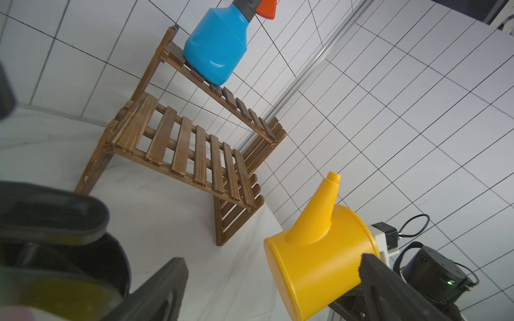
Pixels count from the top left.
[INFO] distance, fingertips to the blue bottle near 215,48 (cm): 33.8
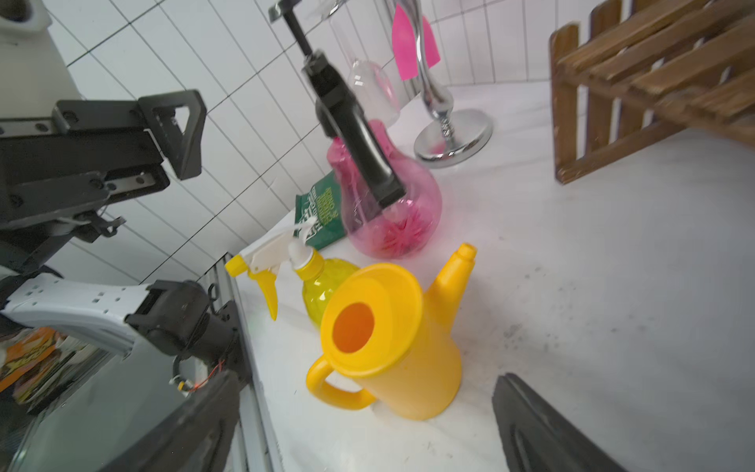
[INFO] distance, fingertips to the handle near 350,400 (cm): 19.2
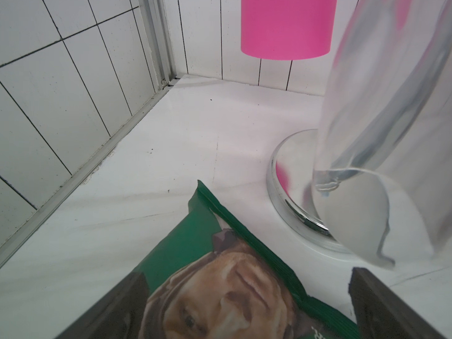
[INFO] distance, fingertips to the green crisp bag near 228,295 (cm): 3.2
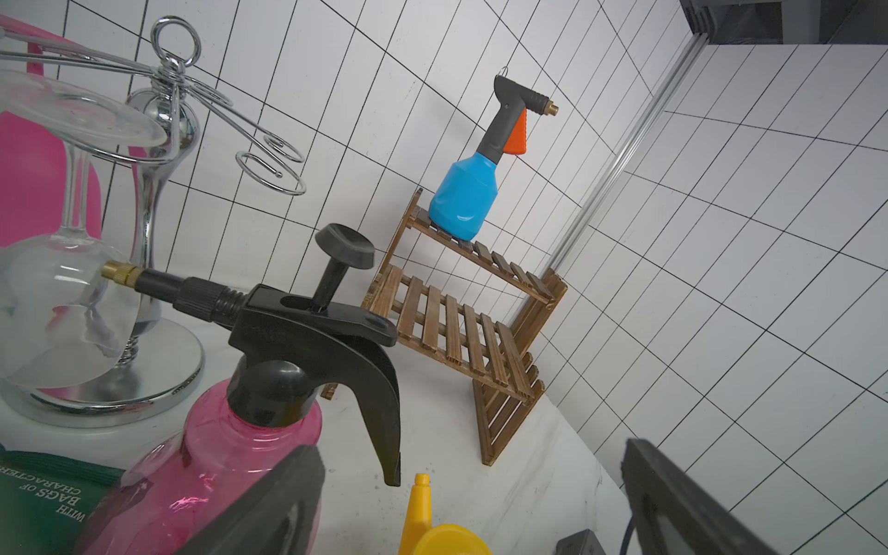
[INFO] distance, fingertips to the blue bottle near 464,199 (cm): 42.7
